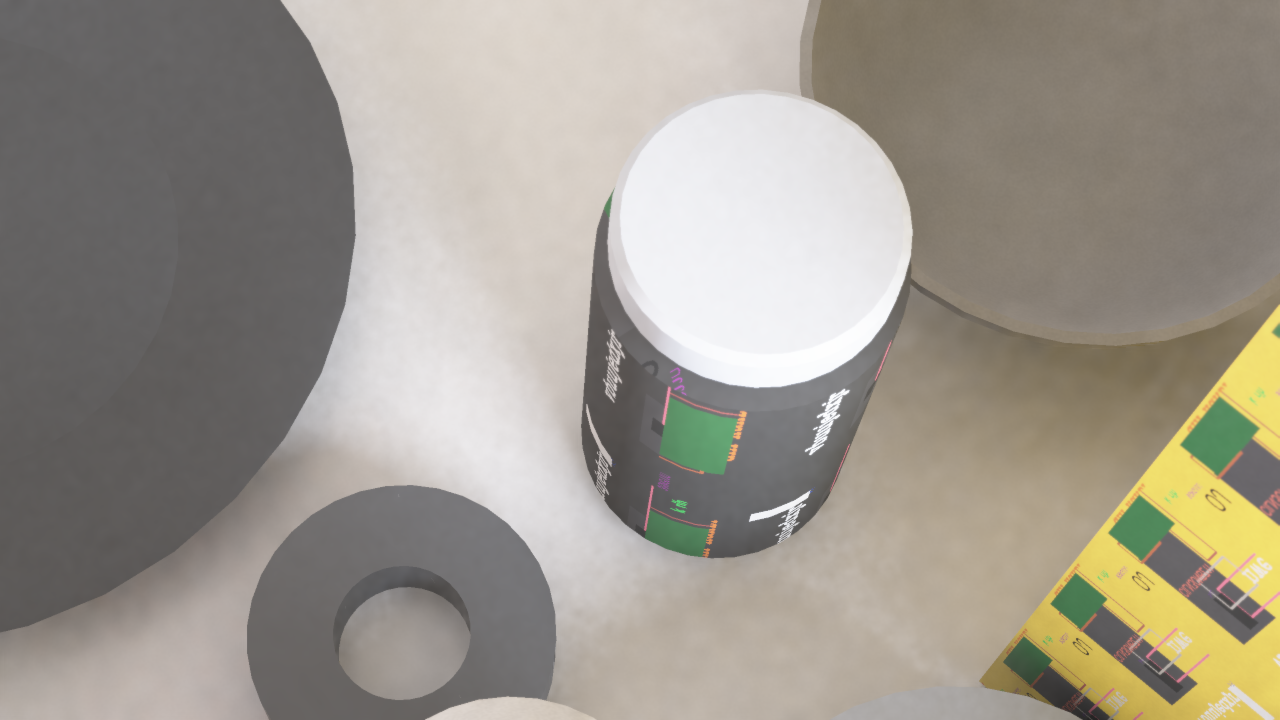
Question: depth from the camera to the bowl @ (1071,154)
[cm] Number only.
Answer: 62.2

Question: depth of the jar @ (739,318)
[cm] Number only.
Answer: 46.1

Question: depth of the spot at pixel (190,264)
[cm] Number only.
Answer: 59.8

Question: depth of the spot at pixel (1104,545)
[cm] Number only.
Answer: 45.8

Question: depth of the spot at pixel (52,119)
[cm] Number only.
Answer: 61.2

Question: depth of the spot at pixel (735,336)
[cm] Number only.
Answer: 46.0

